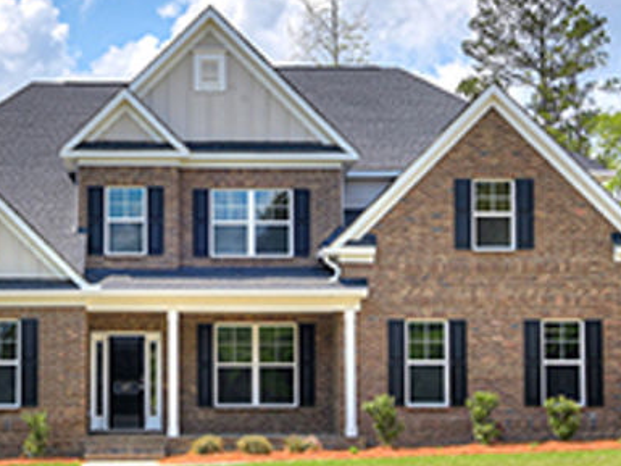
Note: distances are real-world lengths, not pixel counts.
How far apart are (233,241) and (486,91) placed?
6.10 meters

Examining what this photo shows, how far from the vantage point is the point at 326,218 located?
23.7 meters

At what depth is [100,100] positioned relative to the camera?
28.0 meters

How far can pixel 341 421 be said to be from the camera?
2212 cm

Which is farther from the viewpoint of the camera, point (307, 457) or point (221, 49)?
point (221, 49)

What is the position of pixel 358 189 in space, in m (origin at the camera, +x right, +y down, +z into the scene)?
(1.08, -0.98, 25.00)

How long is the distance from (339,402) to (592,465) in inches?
249

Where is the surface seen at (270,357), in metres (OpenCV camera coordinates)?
(-0.86, 2.63, 23.45)

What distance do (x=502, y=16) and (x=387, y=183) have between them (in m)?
16.7

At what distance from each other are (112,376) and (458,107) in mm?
10806

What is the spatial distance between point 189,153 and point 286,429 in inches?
239

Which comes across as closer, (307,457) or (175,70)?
(307,457)

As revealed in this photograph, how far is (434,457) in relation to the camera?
19274 mm

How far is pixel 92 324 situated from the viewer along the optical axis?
23.2m

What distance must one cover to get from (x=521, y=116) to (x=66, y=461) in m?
11.1

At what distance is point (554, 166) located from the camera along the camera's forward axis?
22476mm

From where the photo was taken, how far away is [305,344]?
2339cm

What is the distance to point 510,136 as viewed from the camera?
22502 mm

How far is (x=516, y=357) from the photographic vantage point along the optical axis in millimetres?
22327

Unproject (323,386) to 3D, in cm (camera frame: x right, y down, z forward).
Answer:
(27, 321, 2331)

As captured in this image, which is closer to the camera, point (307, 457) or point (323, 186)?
point (307, 457)
